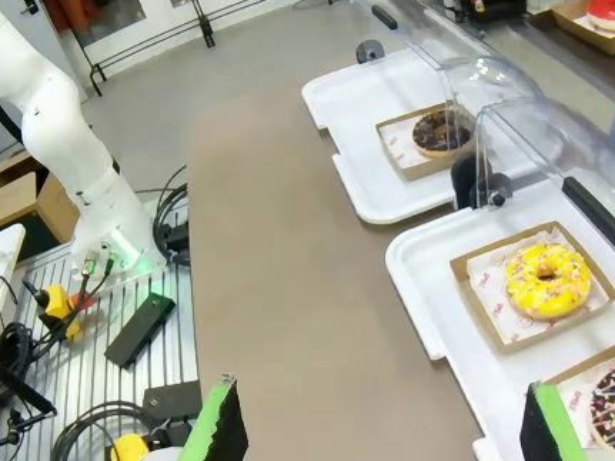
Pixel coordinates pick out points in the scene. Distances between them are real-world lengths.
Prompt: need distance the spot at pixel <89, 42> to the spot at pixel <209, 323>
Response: ~155.9 in

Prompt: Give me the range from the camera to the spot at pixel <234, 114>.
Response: ~40.6 in

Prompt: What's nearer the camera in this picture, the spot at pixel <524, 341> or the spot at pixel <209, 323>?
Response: the spot at pixel <524, 341>

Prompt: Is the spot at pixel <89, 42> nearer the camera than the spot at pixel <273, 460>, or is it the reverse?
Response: the spot at pixel <273, 460>

